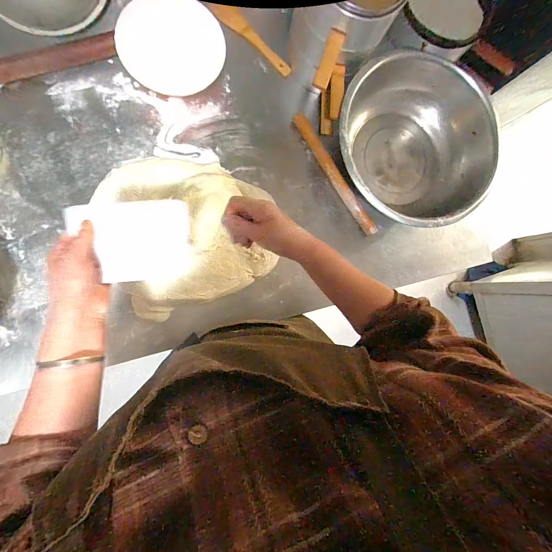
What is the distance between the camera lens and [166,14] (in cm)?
49.1

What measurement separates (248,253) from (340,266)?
24.3 cm

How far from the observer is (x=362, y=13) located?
1.579 feet

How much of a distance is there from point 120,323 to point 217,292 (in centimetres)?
20.7

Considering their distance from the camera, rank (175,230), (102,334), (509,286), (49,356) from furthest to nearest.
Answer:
(509,286) → (175,230) → (102,334) → (49,356)

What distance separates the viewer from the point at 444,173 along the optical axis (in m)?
0.64

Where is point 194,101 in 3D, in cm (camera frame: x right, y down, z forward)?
(-16.7, -35.6, 58.1)

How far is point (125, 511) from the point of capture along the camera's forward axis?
15.6 centimetres

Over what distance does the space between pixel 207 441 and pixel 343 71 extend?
628 mm

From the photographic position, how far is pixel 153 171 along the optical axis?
53.5 cm

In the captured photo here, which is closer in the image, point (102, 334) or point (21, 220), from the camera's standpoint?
point (102, 334)

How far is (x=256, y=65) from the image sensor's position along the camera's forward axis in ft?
2.00

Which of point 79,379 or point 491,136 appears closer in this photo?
point 79,379

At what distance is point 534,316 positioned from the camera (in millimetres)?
1246

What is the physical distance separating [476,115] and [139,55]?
651 mm

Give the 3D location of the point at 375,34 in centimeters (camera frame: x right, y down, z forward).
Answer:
(18.0, -43.4, 51.3)

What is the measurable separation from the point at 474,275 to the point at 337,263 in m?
1.46

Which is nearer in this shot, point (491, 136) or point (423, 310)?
point (423, 310)

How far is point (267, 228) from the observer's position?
355mm

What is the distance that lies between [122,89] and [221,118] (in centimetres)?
19.5

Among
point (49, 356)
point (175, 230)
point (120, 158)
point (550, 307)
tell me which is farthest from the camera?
point (550, 307)

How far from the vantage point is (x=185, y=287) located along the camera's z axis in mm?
525

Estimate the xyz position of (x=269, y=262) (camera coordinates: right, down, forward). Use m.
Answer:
(-0.013, -0.026, 0.568)
